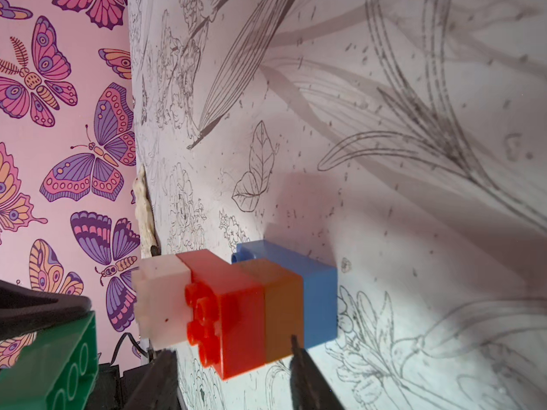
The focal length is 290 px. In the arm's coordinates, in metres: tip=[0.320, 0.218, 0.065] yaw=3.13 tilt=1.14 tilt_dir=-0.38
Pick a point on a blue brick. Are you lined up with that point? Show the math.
Blue brick: pixel (318, 275)
Spot straight below the gripper: (362, 324)
Error right in the image ≈ -0.015 m
Error up in the image ≈ 0.016 m
Image right, in the arm's axes = (cos(yaw), sin(yaw)) = (cos(3.13), sin(3.13)) = (-1.000, 0.012)
Image up, in the arm's axes = (-sin(yaw), cos(yaw)) = (-0.012, -1.000)
Move = error right × image right + error up × image up = -0.015 × (-1.000, 0.012) + 0.016 × (-0.012, -1.000) = (0.015, -0.016) m
Goal = tip + move = (0.320, 0.218) + (0.015, -0.016) = (0.335, 0.202) m
Length of the move = √(0.015² + (-0.016)²) = 0.022 m
Lined up (within 0.02 m)? 0.022 ≥ 0.02, so no
